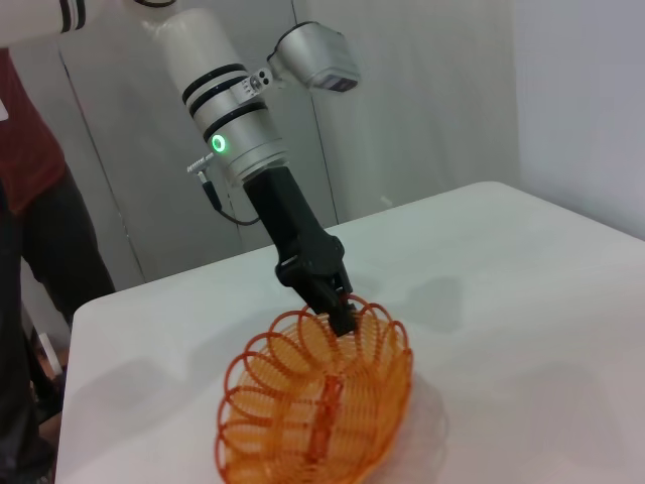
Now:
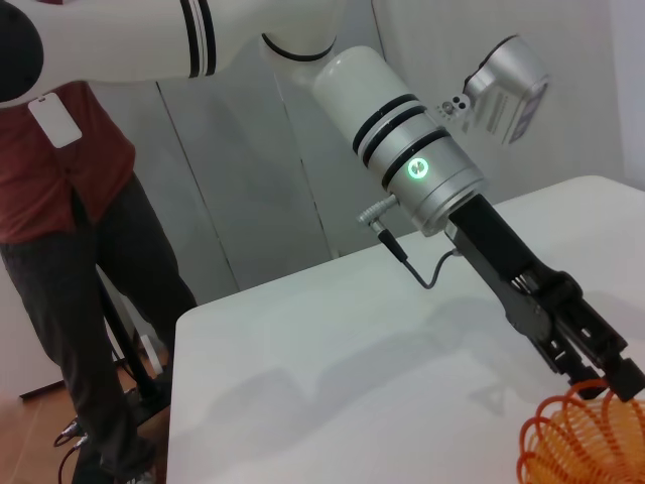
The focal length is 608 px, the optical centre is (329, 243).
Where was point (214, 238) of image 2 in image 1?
[122, 233]
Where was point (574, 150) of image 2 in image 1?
[476, 157]
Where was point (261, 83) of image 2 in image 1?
hidden
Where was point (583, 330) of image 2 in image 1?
moved
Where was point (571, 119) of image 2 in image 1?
[474, 127]
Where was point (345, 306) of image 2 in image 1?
[251, 297]
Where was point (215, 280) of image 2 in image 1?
[122, 278]
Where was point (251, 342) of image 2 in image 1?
[153, 333]
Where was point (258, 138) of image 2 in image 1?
[172, 132]
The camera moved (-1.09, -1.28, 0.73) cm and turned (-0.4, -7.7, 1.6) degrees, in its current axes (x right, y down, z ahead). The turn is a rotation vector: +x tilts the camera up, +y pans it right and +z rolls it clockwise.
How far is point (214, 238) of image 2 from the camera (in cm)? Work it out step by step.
In image 1: (122, 233)
Lens distortion: small
Without the rotation = (122, 233) rotated by (0.4, 7.7, -1.6) degrees = (209, 234)
Disparity in x = 209 - 214 = -5 px, too small to triangulate
Depth: about 212.1 cm
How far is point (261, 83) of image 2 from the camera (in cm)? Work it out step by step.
In image 1: hidden, so can't triangulate
Depth: about 190.5 cm
